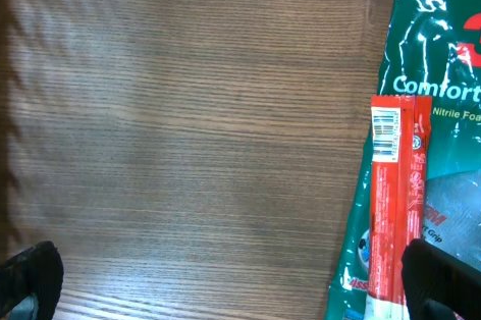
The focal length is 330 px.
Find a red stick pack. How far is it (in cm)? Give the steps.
Location: (399, 111)
Endpoints: (370, 209), (421, 211)
Span in the image = √((421 - 370)² + (211 - 209)²) = 51 px
True span ≈ 2.8 cm
Depth = focal length · true span / span in the image = 330 · 2.8 / 51 = 18.1 cm
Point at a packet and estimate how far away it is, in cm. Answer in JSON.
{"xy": [472, 46], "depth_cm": 18.1}
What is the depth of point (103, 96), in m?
0.23
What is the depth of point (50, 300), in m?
0.09
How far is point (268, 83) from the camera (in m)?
0.22
